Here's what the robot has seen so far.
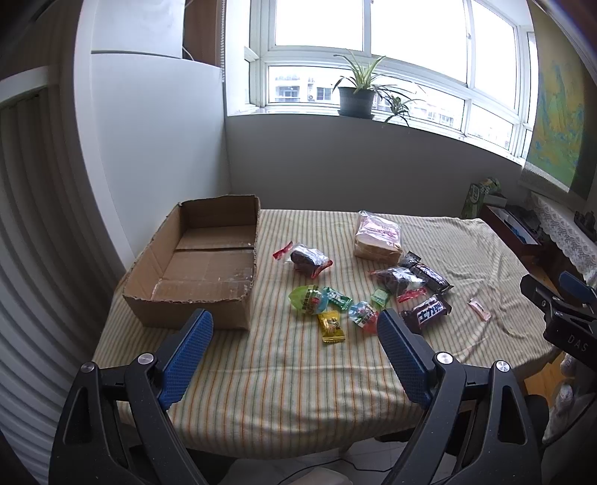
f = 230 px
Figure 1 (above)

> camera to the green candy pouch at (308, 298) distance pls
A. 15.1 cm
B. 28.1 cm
B
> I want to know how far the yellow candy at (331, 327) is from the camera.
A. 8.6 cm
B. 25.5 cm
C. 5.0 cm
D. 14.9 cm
B
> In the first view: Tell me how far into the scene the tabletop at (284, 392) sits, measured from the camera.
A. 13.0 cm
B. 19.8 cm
B
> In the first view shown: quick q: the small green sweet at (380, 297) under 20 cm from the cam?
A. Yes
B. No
B
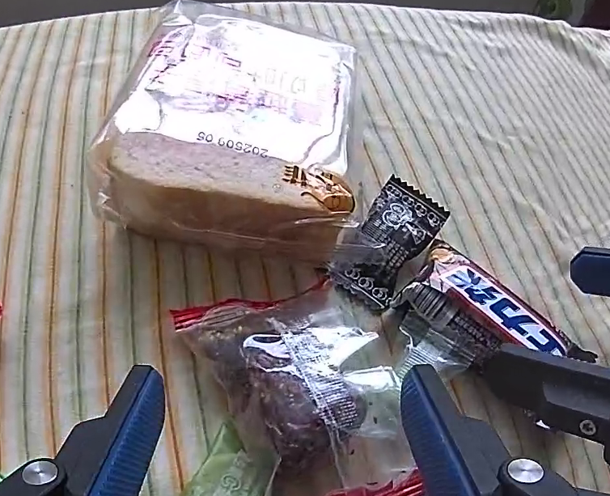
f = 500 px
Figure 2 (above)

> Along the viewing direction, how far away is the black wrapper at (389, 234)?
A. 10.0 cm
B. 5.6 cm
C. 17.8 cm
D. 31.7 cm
C
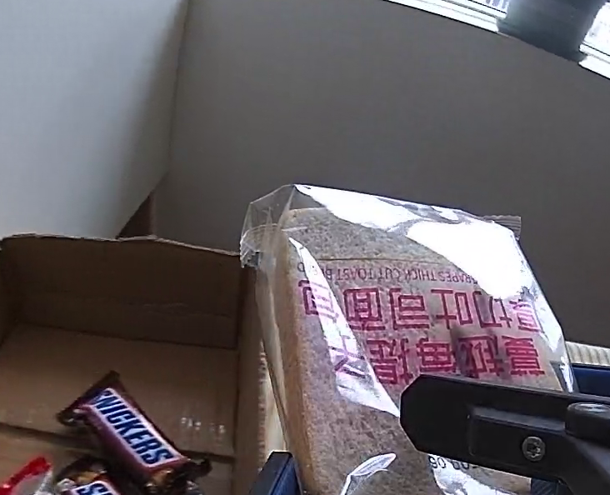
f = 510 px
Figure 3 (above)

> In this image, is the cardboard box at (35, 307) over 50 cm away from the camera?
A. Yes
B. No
B
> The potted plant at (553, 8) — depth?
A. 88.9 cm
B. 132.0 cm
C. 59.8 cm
C
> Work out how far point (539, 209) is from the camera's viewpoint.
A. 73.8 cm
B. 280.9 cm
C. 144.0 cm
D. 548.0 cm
A
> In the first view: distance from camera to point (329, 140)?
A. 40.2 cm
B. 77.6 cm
B
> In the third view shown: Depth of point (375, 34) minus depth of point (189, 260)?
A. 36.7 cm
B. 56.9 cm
A
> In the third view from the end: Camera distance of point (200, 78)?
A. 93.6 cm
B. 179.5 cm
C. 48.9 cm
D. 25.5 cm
C
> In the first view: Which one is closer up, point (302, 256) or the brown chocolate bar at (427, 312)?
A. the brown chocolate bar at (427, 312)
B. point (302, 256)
A
